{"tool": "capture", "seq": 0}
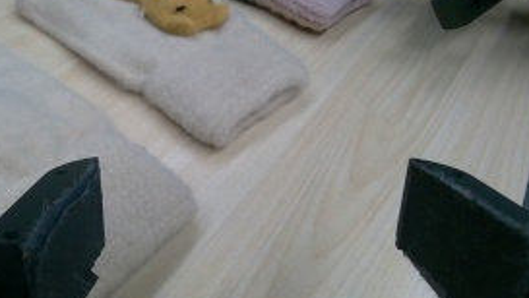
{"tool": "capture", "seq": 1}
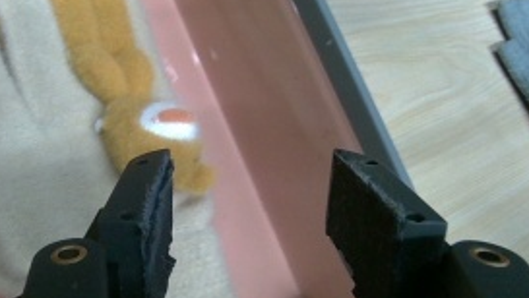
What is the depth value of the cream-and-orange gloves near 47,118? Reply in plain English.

Seen from the camera, the cream-and-orange gloves near 47,118 lies at a depth of 5.8 inches.

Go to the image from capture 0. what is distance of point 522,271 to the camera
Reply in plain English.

In camera coordinates, point 522,271 has a depth of 2.8 inches.

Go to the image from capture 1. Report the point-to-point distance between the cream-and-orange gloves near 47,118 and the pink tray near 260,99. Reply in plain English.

The segment joining the cream-and-orange gloves near 47,118 and the pink tray near 260,99 has a length of 3.8 inches.

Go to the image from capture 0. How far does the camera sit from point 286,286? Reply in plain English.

Along the camera's viewing axis, point 286,286 is 6.3 inches out.

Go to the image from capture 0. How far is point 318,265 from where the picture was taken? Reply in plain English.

The z-distance from the camera to point 318,265 is 6.6 inches.

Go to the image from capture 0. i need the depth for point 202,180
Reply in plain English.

Relative to the camera, point 202,180 sits at a depth of 7.2 inches.

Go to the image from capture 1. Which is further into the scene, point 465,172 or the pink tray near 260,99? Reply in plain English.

Given point 465,172 and the pink tray near 260,99, the farther one from the lens is point 465,172.

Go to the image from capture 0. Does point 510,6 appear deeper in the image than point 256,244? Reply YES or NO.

YES

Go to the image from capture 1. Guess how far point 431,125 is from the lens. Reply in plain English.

From where the picture was taken, point 431,125 is about 12.5 inches away.

